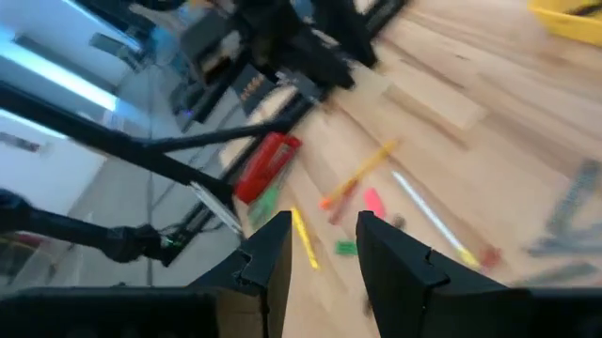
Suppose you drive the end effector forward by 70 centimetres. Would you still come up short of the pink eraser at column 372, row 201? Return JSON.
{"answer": false}

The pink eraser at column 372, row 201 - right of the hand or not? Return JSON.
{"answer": true}

